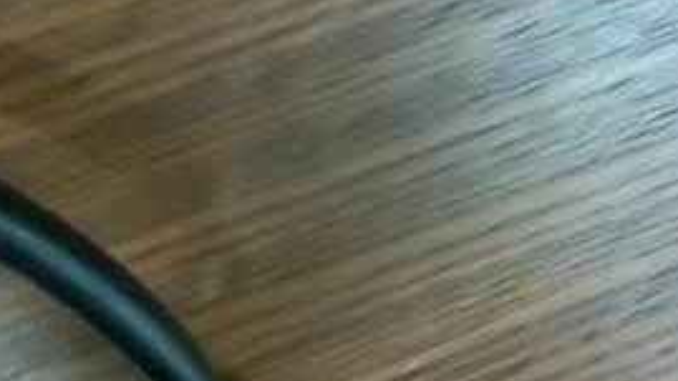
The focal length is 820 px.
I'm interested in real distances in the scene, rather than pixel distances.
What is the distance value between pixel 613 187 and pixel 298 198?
0.038 metres

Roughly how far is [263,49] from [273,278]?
1.05 inches

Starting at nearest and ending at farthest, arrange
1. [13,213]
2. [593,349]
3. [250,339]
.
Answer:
[13,213]
[250,339]
[593,349]

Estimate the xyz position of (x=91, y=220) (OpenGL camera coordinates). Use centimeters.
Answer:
(-2.4, -0.3, -7.5)

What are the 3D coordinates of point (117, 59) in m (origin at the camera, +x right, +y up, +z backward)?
(-0.019, 0.011, -0.067)

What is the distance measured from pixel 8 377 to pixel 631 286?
0.247 ft

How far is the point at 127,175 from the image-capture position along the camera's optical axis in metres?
0.074

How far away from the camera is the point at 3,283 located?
0.249 ft

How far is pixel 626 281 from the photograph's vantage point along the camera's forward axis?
0.108 meters

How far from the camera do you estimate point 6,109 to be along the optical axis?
0.217ft

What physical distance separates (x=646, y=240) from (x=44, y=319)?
0.232 ft

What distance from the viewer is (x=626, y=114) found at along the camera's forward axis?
9.1 centimetres

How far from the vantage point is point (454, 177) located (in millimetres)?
88

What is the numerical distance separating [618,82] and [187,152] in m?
0.045

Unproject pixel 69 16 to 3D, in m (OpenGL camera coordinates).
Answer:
(-0.022, 0.014, -0.064)

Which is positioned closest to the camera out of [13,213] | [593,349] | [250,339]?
[13,213]

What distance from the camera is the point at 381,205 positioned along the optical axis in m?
0.087

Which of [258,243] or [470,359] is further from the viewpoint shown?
[470,359]

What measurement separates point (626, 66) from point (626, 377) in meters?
0.051

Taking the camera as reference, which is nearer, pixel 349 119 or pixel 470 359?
pixel 349 119

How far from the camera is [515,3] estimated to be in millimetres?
78

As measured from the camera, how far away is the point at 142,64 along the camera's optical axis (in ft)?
0.224

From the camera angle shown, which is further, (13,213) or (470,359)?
(470,359)
